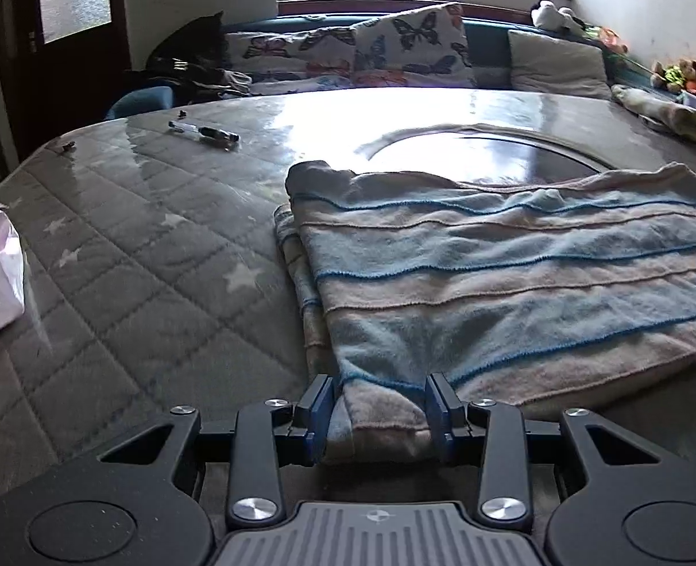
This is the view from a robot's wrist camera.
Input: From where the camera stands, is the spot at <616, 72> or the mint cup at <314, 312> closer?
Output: I can't spot any mint cup.
Input: Would the striped blanket at <521, 275> be more than 1 foot from the camera in this shot?
Output: No
Input: At what distance from the camera does the worktop at <118, 253> appear? (in feet)
Output: About 0.9 feet.
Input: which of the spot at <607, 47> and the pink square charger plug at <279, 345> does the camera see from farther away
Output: This image doesn't seem to have a pink square charger plug in it.
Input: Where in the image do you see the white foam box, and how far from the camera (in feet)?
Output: There isn't a white foam box in this view.
